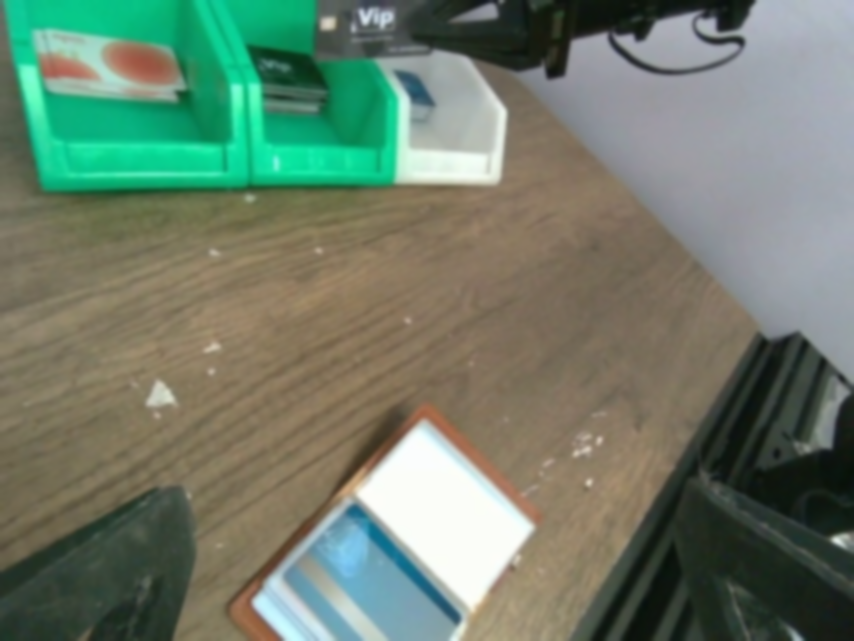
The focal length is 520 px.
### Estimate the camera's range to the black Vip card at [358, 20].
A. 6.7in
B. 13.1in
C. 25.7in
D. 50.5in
B

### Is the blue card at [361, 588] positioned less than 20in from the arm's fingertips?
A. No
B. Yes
B

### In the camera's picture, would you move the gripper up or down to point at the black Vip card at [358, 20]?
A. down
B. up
B

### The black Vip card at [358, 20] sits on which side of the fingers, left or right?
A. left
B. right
A

